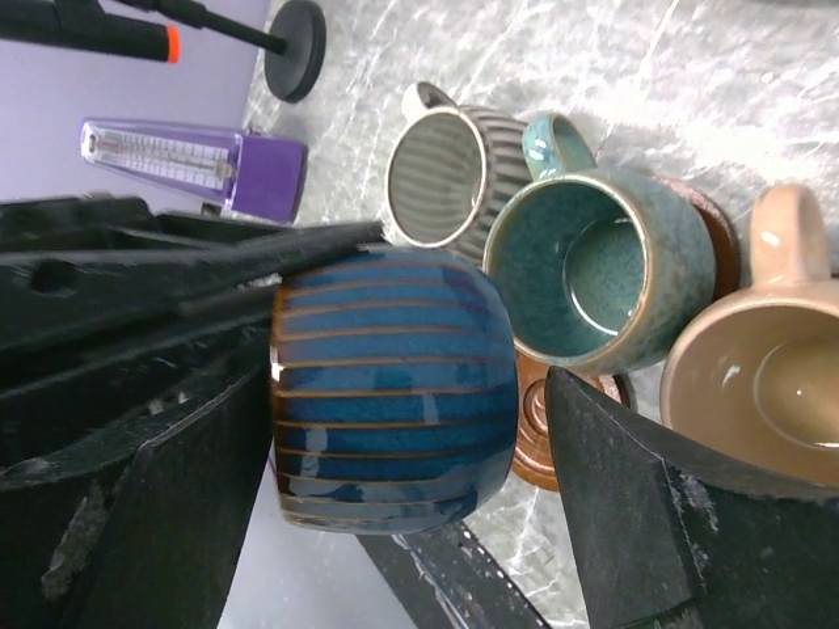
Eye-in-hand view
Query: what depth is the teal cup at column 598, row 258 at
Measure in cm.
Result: 31 cm.
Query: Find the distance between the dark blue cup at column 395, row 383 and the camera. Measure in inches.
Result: 5 in.
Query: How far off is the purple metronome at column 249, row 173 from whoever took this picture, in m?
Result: 0.54 m.
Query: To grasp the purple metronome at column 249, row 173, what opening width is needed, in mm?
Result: 69 mm.
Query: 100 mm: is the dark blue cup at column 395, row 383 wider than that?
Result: No.
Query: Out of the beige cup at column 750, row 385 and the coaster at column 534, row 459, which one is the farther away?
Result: The coaster.
